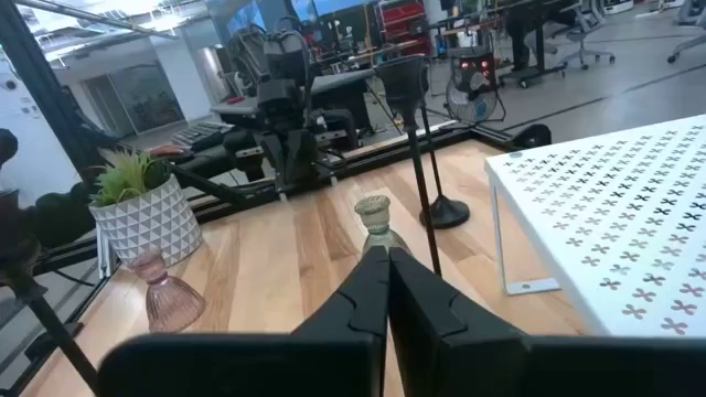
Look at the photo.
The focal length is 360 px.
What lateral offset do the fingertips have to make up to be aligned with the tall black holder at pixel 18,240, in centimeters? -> 14.7 cm left, roughly.
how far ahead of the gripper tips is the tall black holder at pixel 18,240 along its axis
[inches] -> 1.4 in in the pointing direction.
